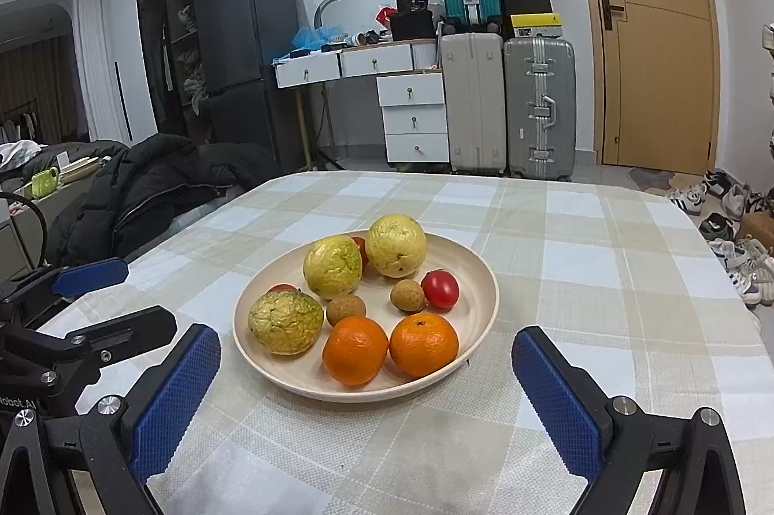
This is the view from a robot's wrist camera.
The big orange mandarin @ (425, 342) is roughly 44 millimetres across.
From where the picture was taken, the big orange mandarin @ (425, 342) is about 209 millimetres away.
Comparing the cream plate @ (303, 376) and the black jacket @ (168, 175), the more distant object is the black jacket.
